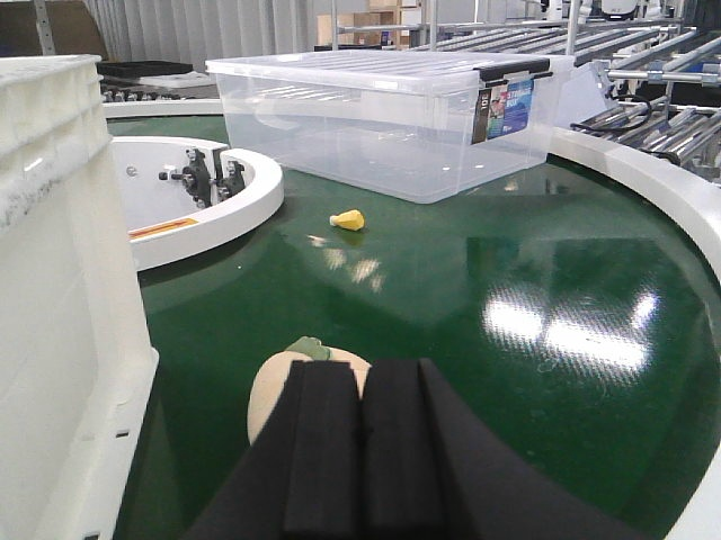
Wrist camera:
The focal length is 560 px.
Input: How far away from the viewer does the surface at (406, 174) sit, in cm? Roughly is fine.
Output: 78 cm
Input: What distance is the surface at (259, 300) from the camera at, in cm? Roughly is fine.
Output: 53 cm
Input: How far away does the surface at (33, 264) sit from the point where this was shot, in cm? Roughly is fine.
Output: 26 cm
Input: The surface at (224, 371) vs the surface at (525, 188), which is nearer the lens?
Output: The surface at (224, 371)
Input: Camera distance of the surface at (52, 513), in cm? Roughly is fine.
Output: 28 cm
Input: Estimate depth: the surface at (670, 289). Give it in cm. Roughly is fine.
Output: 53 cm
